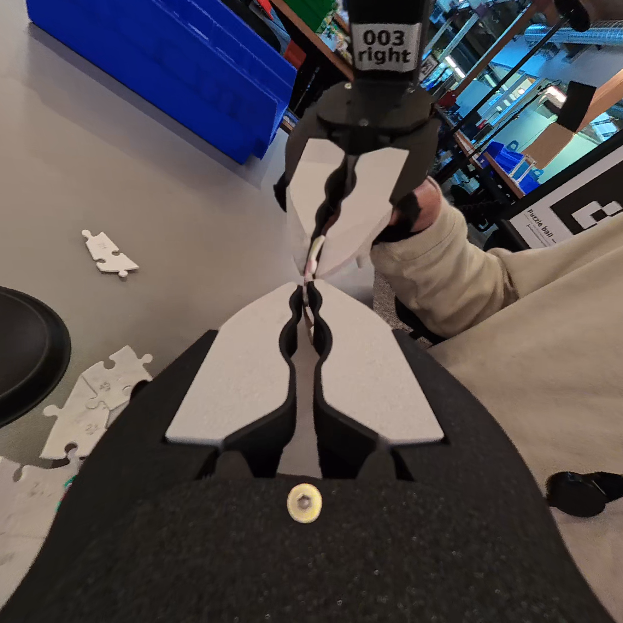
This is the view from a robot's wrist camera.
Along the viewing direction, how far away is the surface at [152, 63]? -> 32.4 centimetres.
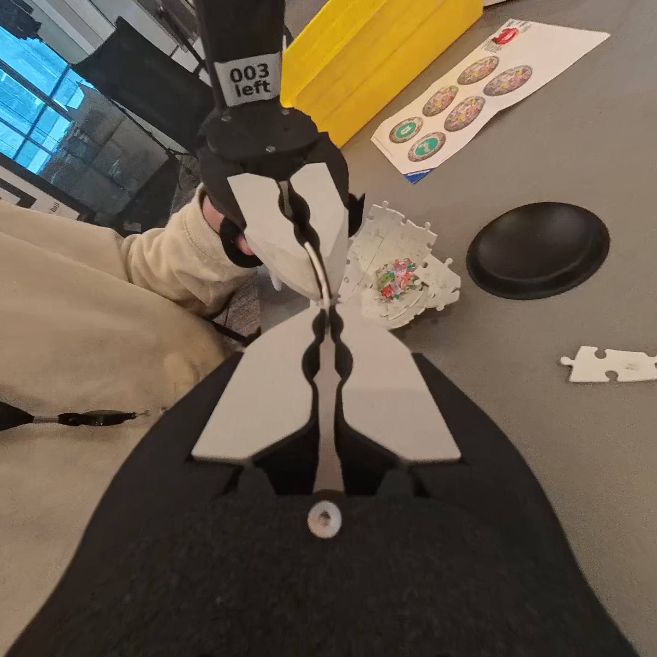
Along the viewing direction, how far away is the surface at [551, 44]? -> 29.7 centimetres.
